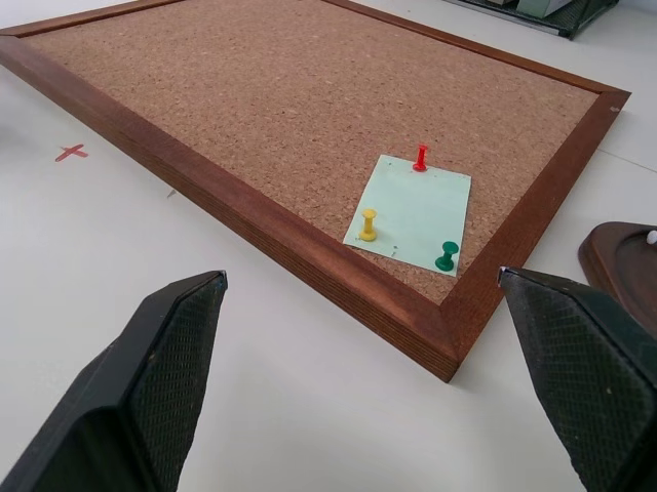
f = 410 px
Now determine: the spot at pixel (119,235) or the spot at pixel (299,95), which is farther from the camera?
spot at pixel (299,95)
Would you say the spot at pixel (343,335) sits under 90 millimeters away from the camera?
No.
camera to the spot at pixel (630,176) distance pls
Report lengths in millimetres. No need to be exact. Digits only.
251
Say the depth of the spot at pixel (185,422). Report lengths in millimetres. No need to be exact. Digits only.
76
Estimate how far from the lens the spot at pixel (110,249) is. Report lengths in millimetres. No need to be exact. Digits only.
183
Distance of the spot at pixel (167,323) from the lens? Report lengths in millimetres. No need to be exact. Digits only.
72
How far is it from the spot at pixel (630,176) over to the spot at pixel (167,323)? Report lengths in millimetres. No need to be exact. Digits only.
290
